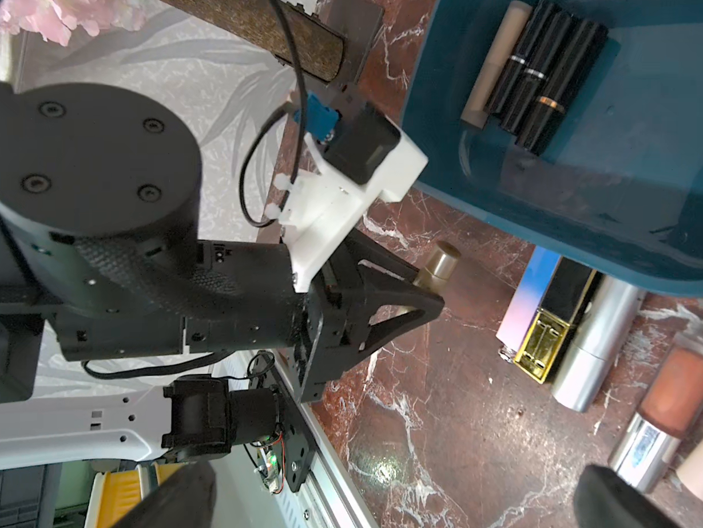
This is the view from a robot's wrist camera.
If you measured from the camera, would the point at (588,315) or the point at (153,185) be closer? Reply in plain English.

Of the point at (588,315) and the point at (153,185), the lower depth value goes to the point at (153,185).

Tell me how far into the scene the point at (260,327) sits, measured from the camera. Reply in plain English.

The point at (260,327) is at a depth of 20.6 centimeters.

What depth does the camera see the point at (331,416) at? Reply in plain English.

Relative to the camera, the point at (331,416) sits at a depth of 44.3 centimeters.

What's the distance from my viewpoint to the point at (275,465)? Reply in plain English.

From where the picture was taken, the point at (275,465) is about 51.5 centimeters away.

What's the distance from my viewpoint to the point at (684,186)? Reply in plain English.

The point at (684,186) lies at roughly 18.6 centimeters from the camera.

